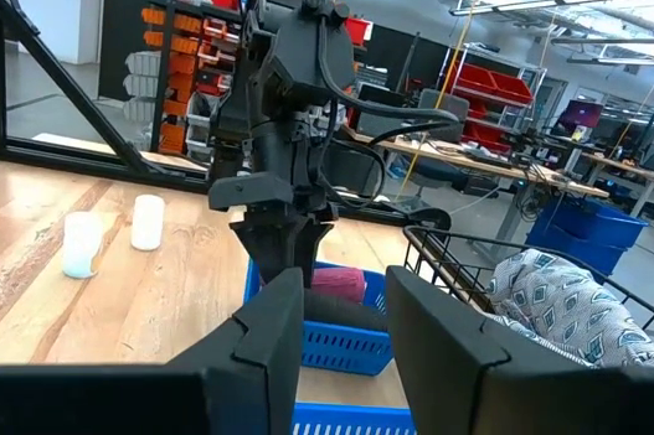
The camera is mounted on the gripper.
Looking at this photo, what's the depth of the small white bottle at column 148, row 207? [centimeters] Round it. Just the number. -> 48
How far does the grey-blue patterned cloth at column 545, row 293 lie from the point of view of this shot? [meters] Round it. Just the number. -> 0.38
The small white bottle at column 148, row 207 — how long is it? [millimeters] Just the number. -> 69
